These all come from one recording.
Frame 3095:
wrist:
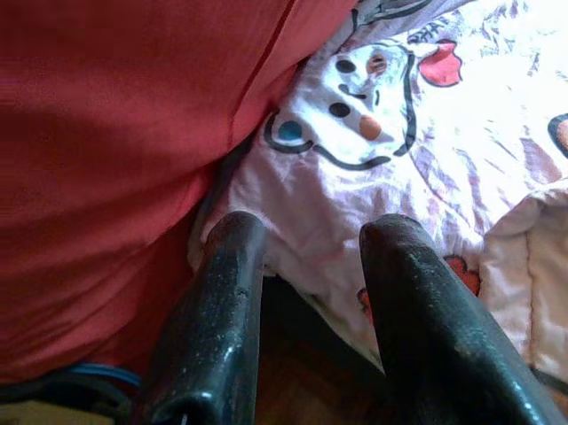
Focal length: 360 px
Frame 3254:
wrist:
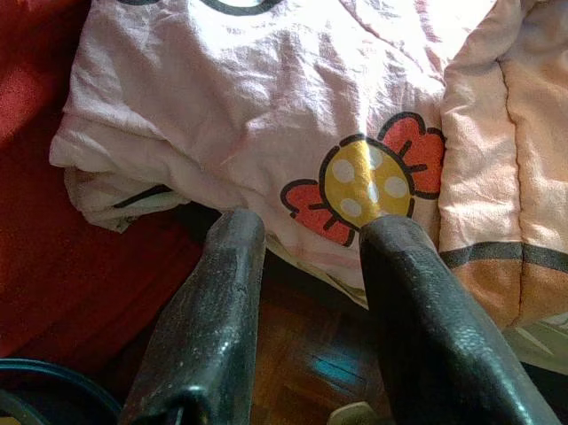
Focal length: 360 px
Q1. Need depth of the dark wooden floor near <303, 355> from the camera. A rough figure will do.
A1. 59 cm.

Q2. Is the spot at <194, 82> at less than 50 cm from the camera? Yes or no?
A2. Yes.

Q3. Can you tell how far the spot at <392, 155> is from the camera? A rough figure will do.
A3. 22 cm.

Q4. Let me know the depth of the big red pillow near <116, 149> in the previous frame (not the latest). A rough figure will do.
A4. 18 cm.

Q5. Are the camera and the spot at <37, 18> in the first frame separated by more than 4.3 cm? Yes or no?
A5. Yes.

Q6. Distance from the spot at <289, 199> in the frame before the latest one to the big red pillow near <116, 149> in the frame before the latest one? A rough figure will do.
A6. 21 cm.

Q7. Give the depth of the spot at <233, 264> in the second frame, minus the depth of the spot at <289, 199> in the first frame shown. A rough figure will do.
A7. -31 cm.

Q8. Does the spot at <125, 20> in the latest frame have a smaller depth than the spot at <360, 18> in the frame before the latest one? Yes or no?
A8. Yes.

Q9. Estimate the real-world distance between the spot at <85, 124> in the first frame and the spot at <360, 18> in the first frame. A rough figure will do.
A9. 42 cm.

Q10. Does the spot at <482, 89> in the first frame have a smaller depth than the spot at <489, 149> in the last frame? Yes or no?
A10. No.

